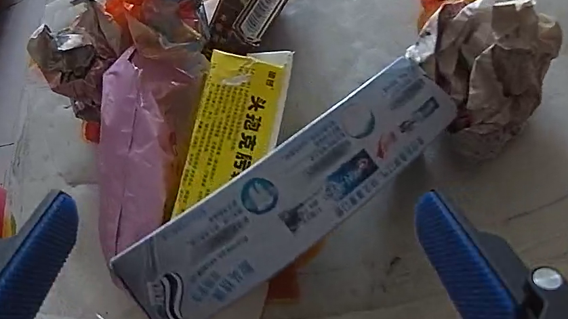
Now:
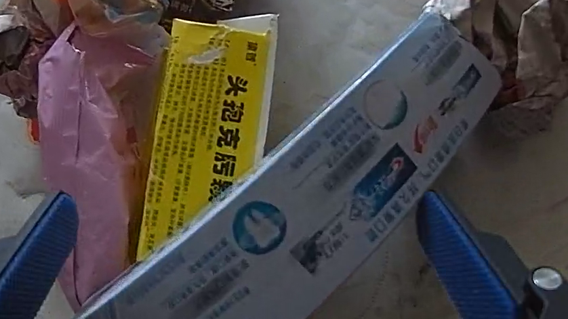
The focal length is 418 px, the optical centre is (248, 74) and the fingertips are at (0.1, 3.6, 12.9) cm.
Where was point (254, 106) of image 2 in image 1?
[269, 120]
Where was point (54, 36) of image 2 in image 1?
[116, 55]
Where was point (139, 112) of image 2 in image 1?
[179, 121]
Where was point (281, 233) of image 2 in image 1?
[274, 201]
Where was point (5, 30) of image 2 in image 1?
[76, 47]
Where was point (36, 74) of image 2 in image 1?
[101, 84]
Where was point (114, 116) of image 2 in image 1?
[161, 120]
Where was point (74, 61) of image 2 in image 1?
[132, 76]
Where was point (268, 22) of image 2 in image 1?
[285, 57]
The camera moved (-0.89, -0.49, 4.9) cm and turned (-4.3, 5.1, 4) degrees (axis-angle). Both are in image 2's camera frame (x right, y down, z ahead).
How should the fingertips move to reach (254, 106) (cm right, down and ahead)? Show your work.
Same point in image 1: (269, 120)
Lens distortion: small
Corrected for the turn = (269, 120) rotated by (4.3, -5.1, -4) degrees = (234, 88)
Shift in x = 234 - 254 = -20 px
Pixels from centre = 234 - 248 = -14 px
Depth = (focal length * move right - pixels from centre * move ahead) / shift = (418 * (-0.89) - (-14) * 4.9) / (-20) = (-372.02 - (-68.6)) / (-20) = -303.42 / (-20) = 15.2 cm
Right of the camera = (x - centre x) * depth / focal length = (254 - 248) * 15.2 / 418 = 0.2 cm
Down from the camera = (y - centre y) * depth / focal length = (106 - 74) * 15.2 / 418 = 1.2 cm
From the fingertips = (right, down, depth) - fingertips = (0.2, 1.2, 15.2) - (0.1, 3.6, 12.9) = (0.1, -2.4, 2.3) cm
Is that point where the fingertips would close? no
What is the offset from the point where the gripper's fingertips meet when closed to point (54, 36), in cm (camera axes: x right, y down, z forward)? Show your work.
Same point in image 1: (116, 55)
Lens distortion: too large to triangulate
Depth by eye ~ 18.5 cm
Right of the camera ~ -9.3 cm
Down from the camera ~ -1.8 cm
From the fingertips = (right, down, depth) - fingertips = (-9.3, -1.8, 18.5) - (0.1, 3.6, 12.9) = (-9.4, -5.4, 5.6) cm
Is that point where the fingertips would close? no
